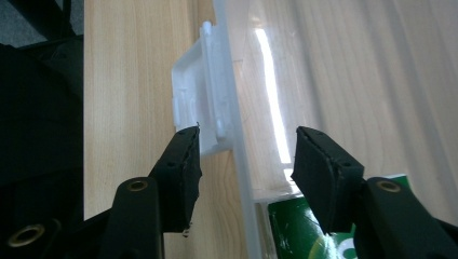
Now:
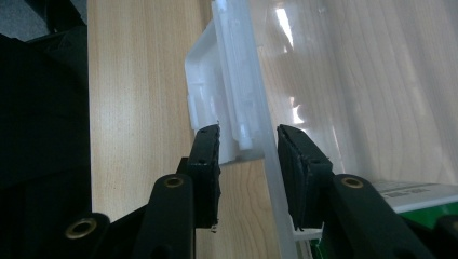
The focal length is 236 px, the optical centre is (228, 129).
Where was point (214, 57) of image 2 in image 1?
[195, 70]
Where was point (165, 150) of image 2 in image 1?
[152, 150]
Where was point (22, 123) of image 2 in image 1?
[18, 125]
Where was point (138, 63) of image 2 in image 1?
[130, 73]
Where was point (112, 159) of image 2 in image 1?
[104, 157]
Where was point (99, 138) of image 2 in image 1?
[92, 139]
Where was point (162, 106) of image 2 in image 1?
[150, 111]
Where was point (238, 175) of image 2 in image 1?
[216, 171]
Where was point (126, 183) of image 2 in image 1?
[116, 179]
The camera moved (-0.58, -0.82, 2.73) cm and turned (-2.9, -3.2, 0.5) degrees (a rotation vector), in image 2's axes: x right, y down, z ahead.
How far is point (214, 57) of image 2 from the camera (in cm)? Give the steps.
Same point in image 1: (195, 70)
Lens distortion: small
Corrected for the turn = (195, 70) rotated by (2.9, 3.2, -0.5) degrees = (207, 58)
Parallax in x = 207 - 214 = -7 px, too small to triangulate
Estimated depth: about 11.2 cm
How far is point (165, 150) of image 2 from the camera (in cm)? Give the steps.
Same point in image 1: (152, 150)
Lens distortion: small
Corrected for the turn = (152, 150) rotated by (2.9, 3.2, -0.5) degrees = (167, 138)
Parallax in y = 138 - 150 = -12 px
Pixels from centre = 138 - 129 = 9 px
Depth = (focal length * move down - pixels from centre * move ahead) / parallax = (236 * (-0.82) - 9 * 2.73) / (-12) = (-193.52 - 24.57) / (-12) = -218.09 / (-12) = 18.2 cm
